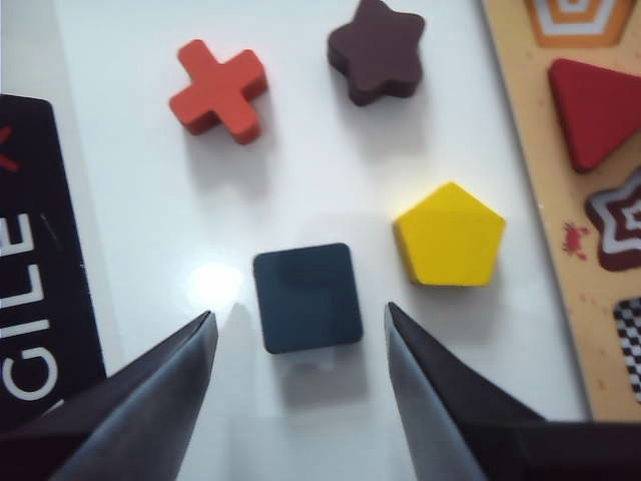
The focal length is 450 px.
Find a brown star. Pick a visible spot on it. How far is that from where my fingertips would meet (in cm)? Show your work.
Where the fingertips would meet: pixel (299, 319), depth ≈ 13.7 cm
Brown star: pixel (378, 51), depth ≈ 15.2 cm
Ahead = object depth − fingertip depth = 15.2 − 13.7 = 1.5 cm
Right of the fingertips ≈ 2.5 cm
Down from the fingertips ≈ -8.7 cm
Total distance = √(ahead² + right² + down²) = √(1.5² + 2.5² + (-8.7)²) = 9.2 cm
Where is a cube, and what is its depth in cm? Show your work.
Location: (307, 297)
Edge pixels: (300, 247), (315, 348)
Size in the image = √((315 − 300)² + (348 − 247)²) = 102 px
Physical size ≈ 3.2 cm
Distance = focal length × physical size ÷ size in the image = 450 × 3.2 ÷ 102 = 14.1 cm
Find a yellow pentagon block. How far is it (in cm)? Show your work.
Location: (448, 235)
Edge pixels: (394, 233), (503, 233)
Size in the image = 503 − 394 = 109 px
Physical size ≈ 3.5 cm
Distance = focal length × physical size ÷ size in the image = 450 × 3.5 ÷ 109 = 14.4 cm
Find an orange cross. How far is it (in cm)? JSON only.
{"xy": [219, 89], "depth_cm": 14.9}
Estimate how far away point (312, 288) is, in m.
0.145
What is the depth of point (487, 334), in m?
0.156
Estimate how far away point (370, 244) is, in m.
0.159
